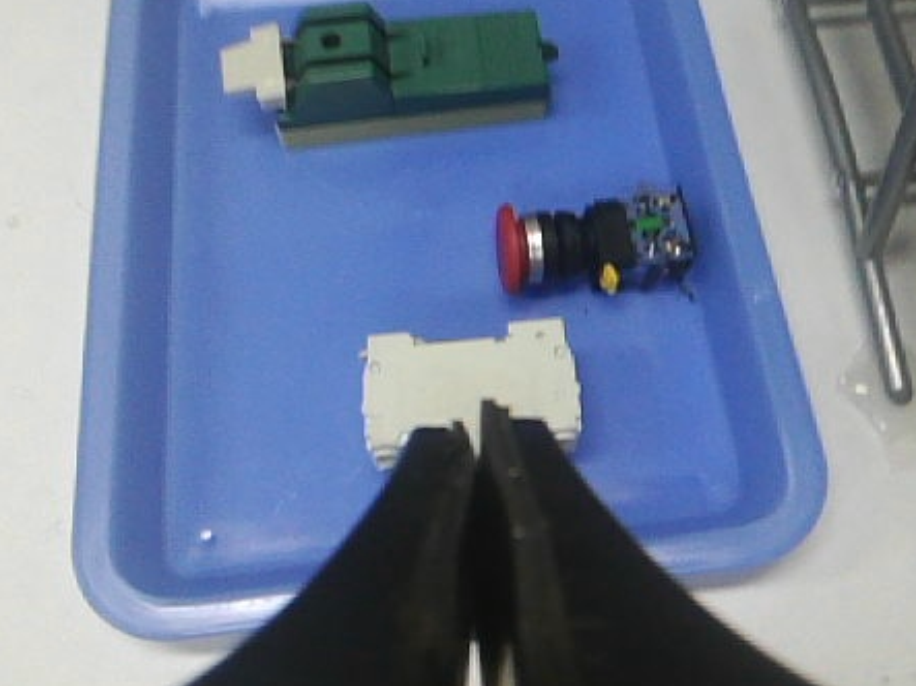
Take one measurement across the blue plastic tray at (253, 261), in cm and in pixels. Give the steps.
Real size ≈ 26.0 cm
Edges: (91, 287), (750, 210)
Size in pixels = √((750 - 91)² + (287 - 210)²) = 663 px
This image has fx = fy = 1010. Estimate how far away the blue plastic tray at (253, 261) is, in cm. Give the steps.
Depth = focal length × real size / size in pixels = 1010 × 26.0 / 663 = 39.6 cm
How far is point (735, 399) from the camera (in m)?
0.386
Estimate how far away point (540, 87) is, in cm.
43.3
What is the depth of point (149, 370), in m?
0.395
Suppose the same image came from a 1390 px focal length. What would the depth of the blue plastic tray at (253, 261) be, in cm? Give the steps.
Depth = focal length × real size / size in pixels = 1390 × 26.0 / 663 = 54.5 cm
